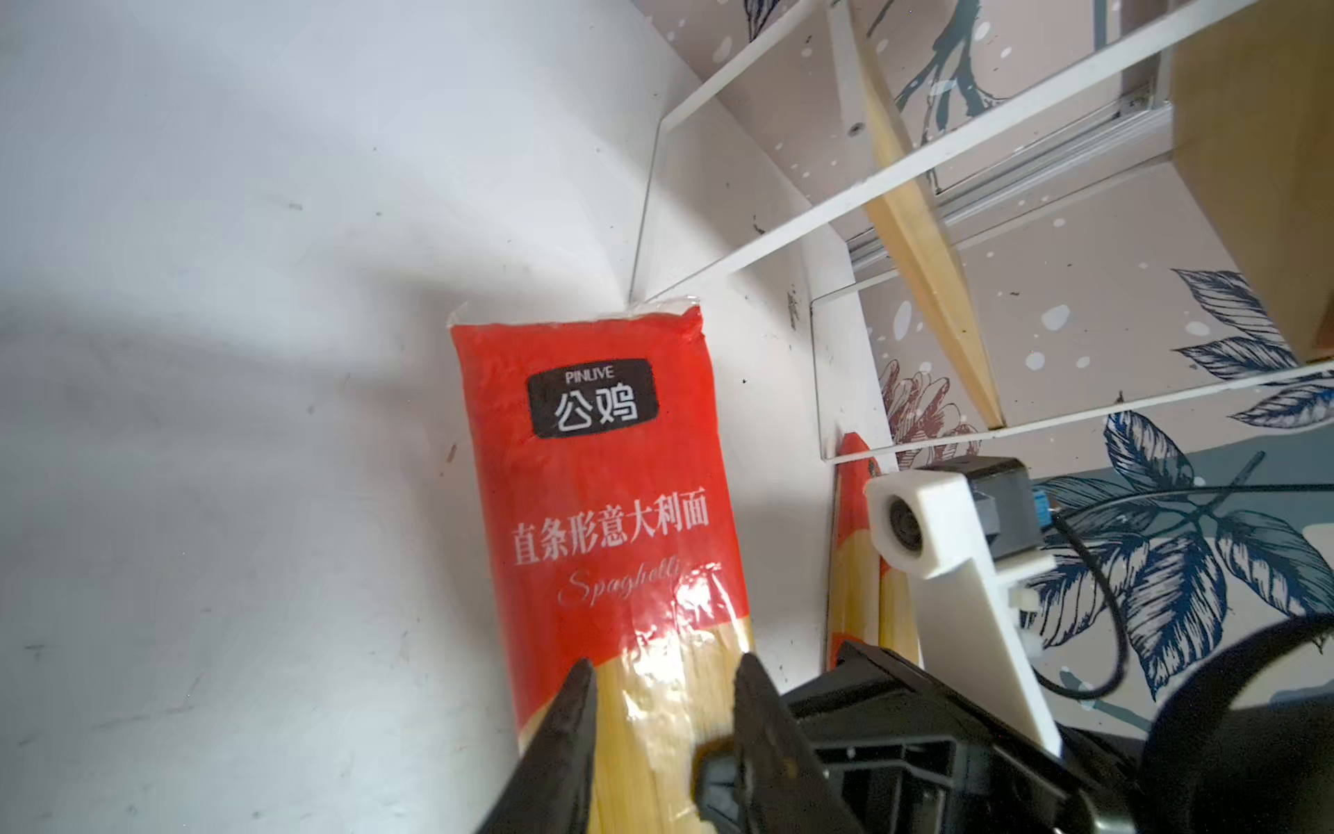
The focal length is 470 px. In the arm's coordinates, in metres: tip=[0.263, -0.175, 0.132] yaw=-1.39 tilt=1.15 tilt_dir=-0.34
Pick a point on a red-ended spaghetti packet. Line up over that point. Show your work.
Red-ended spaghetti packet: at (606, 491)
Going straight down, the gripper lands at: (404, 668)
Gap right in the image ≈ 0.015 m
Gap up in the image ≈ 0.046 m
Image right, in the arm's axes = (cos(yaw), sin(yaw)) = (cos(-1.39), sin(-1.39)) = (0.180, -0.984)
Image up, in the arm's axes = (-sin(yaw), cos(yaw)) = (0.984, 0.180)
Move = gap right * image right + gap up * image up = 0.015 * (0.180, -0.984) + 0.046 * (0.984, 0.180) = (0.048, -0.006) m
Goal = tip + move = (0.263, -0.175) + (0.048, -0.006) = (0.311, -0.181) m
Length of the move = sqrt(0.048^2 + (-0.006)^2) = 0.048 m
Already lined up (within 0.02 m)? 0.048 >= 0.02, so no
